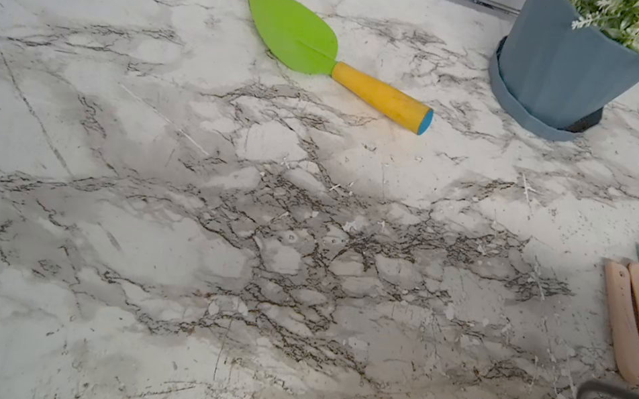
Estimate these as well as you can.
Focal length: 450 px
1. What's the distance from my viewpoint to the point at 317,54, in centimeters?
The camera sees the point at 317,54 at a depth of 42.7 centimeters.
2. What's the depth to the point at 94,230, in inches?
The point at 94,230 is at a depth of 12.6 inches.
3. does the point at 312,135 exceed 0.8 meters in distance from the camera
no
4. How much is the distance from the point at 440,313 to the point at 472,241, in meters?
Between the point at 440,313 and the point at 472,241, the distance is 0.072 meters.
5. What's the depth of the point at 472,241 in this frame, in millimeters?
The z-distance from the camera to the point at 472,241 is 389 millimeters.
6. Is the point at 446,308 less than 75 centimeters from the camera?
yes
